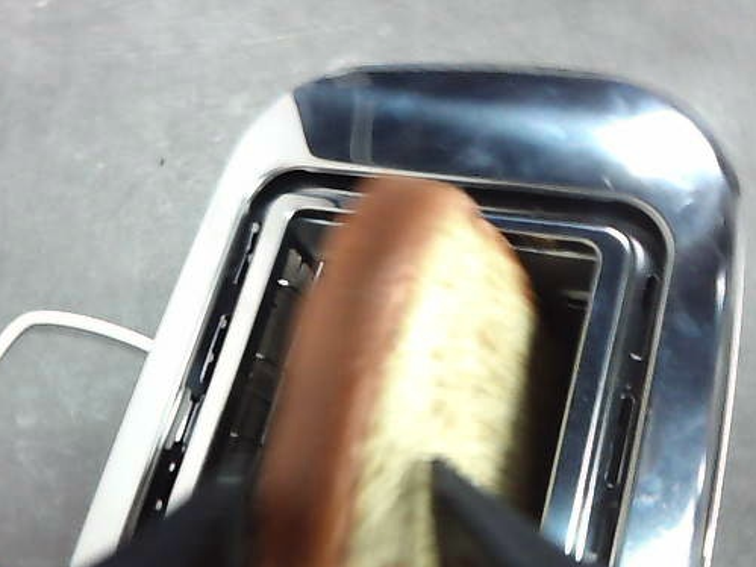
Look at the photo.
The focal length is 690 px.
| measured fingertip distance to the bread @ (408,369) | 27 mm |
